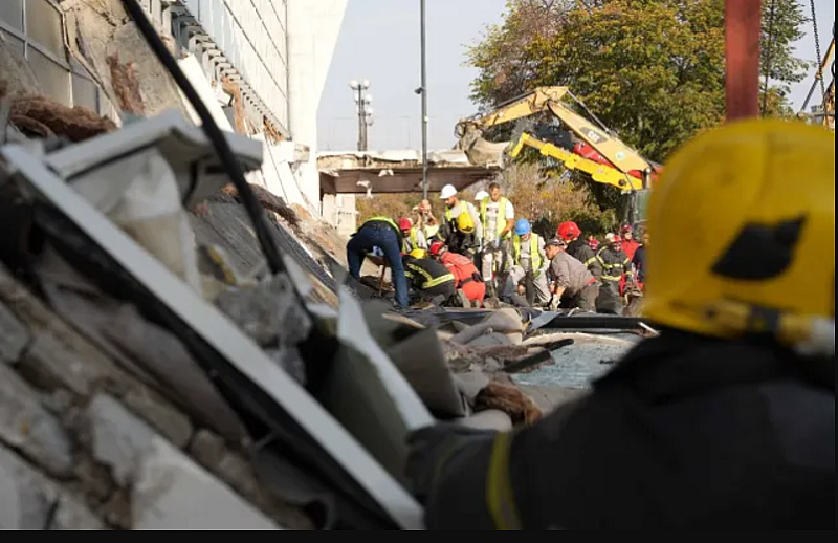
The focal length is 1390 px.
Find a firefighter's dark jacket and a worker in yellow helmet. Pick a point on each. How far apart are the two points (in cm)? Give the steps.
Firefighter's dark jacket: pixel (660, 448), depth ≈ 159.1 cm
Worker in yellow helmet: pixel (693, 375), depth ≈ 157.6 cm
Gap across the image ≈ 9.1 cm
Depth gap = 159.1 - 157.6 = 1.5 cm
Total distance = √(gap across the image² + depth gap²) = √(9.1² + 1.5²) = 9.2 cm
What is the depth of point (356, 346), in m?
2.067
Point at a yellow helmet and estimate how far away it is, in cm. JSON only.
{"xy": [746, 234], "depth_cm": 160.4}
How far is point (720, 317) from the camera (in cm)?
161.7
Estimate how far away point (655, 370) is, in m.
1.611
